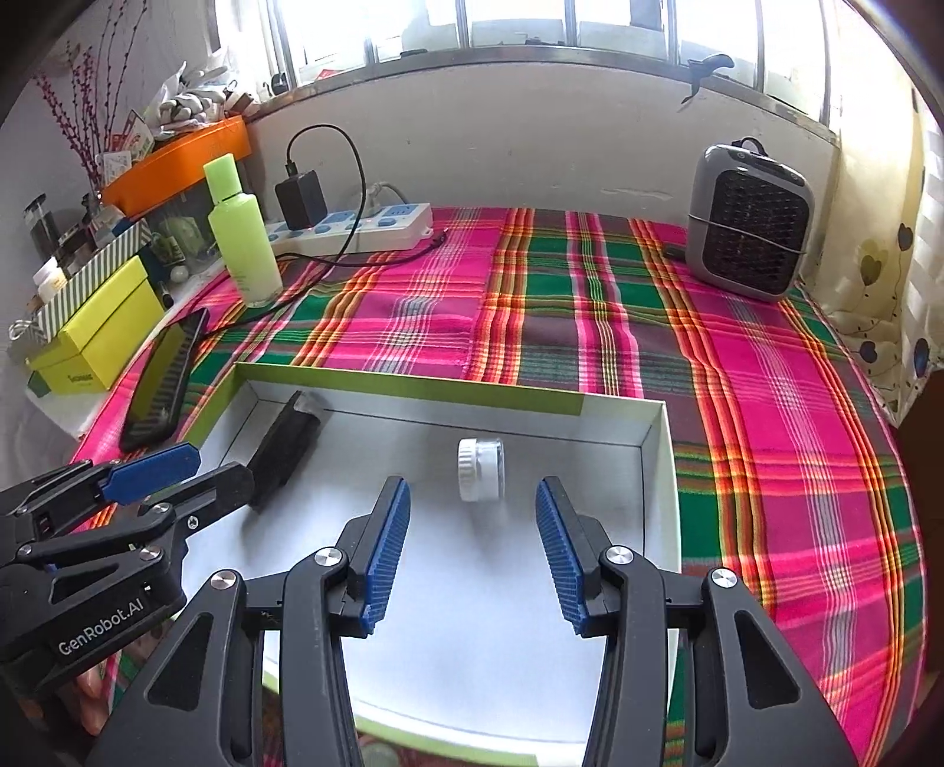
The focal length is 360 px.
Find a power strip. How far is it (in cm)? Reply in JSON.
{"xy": [365, 228], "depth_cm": 33.8}
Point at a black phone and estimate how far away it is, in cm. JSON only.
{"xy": [161, 380], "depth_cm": 23.5}
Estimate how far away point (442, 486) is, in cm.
16.8
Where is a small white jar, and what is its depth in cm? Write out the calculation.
Location: (481, 468)
Opposite edges: (481, 439), (481, 501)
Size in pixels = 501 − 439 = 62 px
True size ≈ 2.6 cm
Distance from the camera = focal length × true size ÷ size in pixels = 360 × 2.6 ÷ 62 = 15.1 cm
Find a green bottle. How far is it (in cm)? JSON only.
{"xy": [242, 230], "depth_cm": 25.2}
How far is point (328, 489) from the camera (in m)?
0.170
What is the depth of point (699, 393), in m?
0.190
